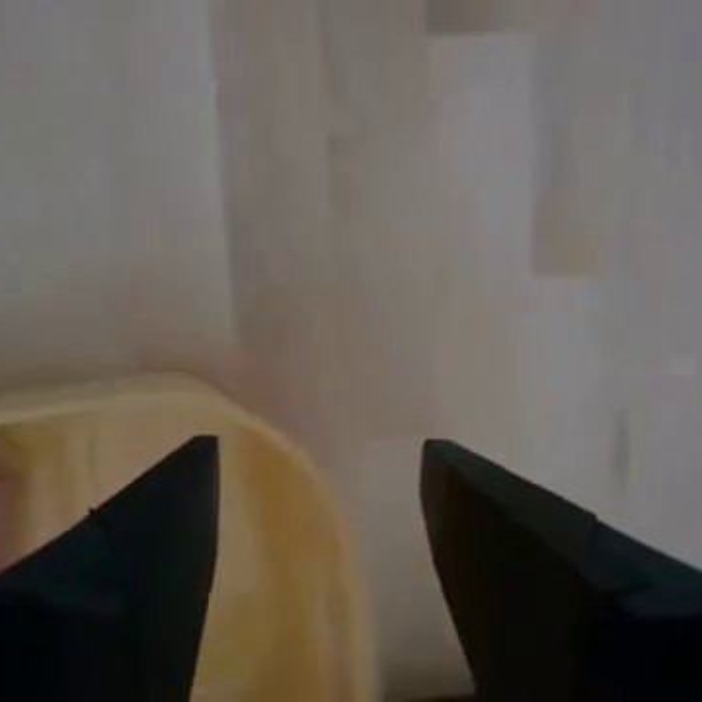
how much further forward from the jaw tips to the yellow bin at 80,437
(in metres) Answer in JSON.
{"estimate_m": 0.139}

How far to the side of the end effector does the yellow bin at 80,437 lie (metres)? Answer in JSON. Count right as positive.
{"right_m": -0.086}

